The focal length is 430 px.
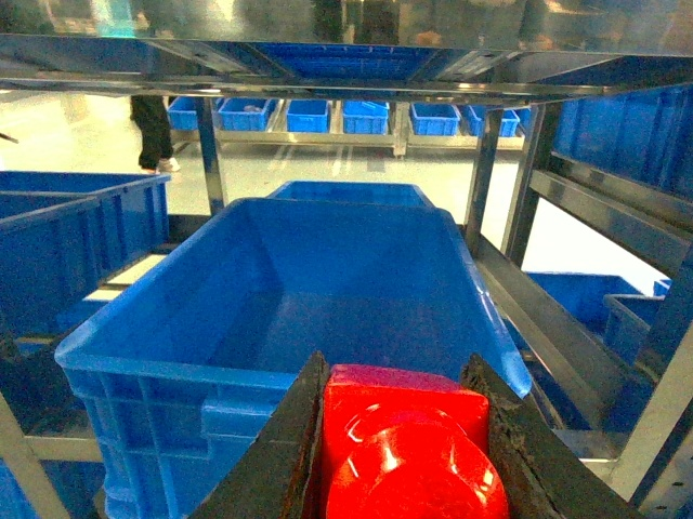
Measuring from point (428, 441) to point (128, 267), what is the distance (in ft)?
3.29

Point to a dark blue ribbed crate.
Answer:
(326,281)

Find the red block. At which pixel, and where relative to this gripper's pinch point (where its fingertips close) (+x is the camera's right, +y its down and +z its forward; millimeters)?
(406, 443), offset (0, 4, -34)

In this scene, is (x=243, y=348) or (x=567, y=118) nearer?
(x=243, y=348)

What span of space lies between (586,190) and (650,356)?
1.578 ft

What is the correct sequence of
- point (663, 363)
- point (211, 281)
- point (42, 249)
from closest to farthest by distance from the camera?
point (663, 363) → point (211, 281) → point (42, 249)

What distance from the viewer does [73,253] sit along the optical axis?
72.4 cm

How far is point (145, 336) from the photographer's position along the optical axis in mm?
387

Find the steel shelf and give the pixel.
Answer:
[509,195]

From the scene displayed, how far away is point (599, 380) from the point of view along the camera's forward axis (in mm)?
533

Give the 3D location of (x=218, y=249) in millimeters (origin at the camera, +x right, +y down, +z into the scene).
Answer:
(-171, -27, 560)

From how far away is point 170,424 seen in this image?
29.9 cm

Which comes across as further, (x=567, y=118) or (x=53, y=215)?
(x=567, y=118)

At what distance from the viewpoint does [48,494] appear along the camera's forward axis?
50.5 centimetres

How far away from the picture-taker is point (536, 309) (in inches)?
29.11

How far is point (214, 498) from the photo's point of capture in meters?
0.06

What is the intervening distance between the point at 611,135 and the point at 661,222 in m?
0.29

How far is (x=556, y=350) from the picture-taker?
644 mm

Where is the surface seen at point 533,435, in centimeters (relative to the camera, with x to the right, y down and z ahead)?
(3.0, 2.7, 7.1)

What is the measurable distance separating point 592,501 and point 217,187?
1.12m
